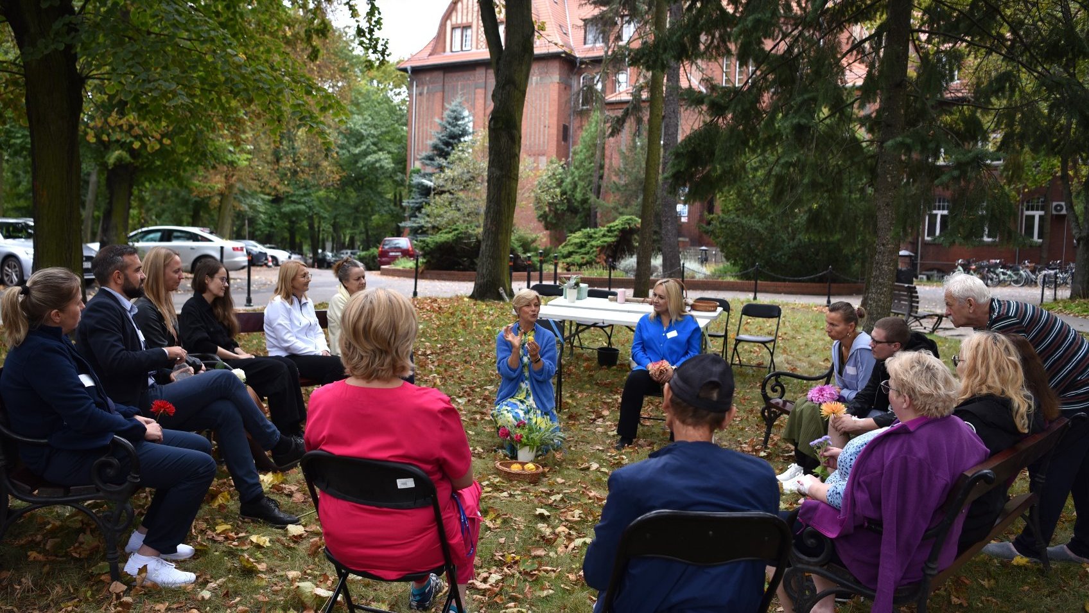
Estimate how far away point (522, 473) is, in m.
5.74
